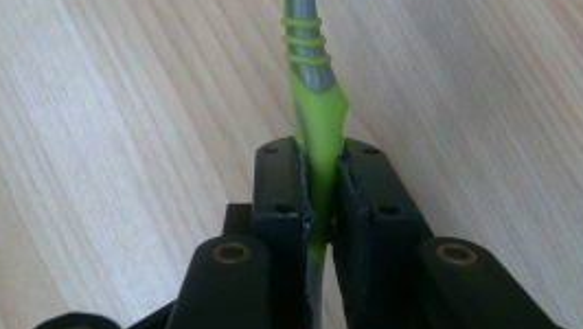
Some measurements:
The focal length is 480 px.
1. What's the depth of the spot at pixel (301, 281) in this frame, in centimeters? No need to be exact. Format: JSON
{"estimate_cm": 8}
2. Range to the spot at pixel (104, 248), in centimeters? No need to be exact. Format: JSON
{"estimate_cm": 15}
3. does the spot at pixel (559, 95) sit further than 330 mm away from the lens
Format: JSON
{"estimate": false}
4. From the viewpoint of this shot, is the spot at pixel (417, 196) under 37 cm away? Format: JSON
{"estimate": true}
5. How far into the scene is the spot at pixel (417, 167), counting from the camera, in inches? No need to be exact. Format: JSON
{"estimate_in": 6}
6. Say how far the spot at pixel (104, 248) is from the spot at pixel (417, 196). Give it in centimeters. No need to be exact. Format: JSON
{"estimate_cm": 10}
